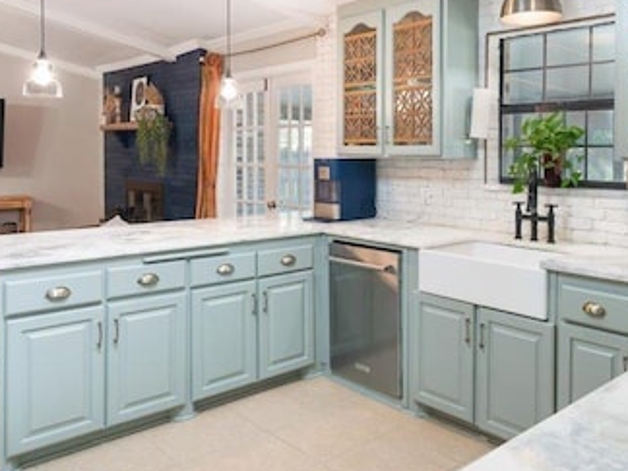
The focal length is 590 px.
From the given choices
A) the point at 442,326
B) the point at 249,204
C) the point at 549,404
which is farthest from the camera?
the point at 249,204

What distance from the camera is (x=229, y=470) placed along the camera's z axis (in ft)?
9.51

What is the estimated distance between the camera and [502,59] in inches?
134

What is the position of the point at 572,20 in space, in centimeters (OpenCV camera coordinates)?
(142, -119, 299)

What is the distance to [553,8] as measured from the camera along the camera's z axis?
107 inches

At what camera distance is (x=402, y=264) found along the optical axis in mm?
3262

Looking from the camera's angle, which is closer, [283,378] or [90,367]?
[90,367]

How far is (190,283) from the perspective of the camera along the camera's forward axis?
336 cm

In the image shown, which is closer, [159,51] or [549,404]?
[549,404]

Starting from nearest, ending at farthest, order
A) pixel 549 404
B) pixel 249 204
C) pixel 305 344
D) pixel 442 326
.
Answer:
pixel 549 404
pixel 442 326
pixel 305 344
pixel 249 204

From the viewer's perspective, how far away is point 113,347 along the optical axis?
10.4 feet

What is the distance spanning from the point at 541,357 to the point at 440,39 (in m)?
1.88

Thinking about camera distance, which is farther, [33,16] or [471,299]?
[33,16]

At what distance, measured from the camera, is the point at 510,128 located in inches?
135

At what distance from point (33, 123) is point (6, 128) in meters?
0.30

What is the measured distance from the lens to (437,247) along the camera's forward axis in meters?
3.14

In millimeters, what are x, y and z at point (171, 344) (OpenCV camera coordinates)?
(-700, 540, 3332)

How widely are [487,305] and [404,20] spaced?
187 centimetres

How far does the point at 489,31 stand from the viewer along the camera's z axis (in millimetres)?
3415

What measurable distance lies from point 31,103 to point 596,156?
744cm

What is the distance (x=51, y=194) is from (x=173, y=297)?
595cm

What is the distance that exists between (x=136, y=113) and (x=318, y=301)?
14.8ft

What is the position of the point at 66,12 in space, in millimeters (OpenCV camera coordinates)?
(-2309, -2153, 5984)
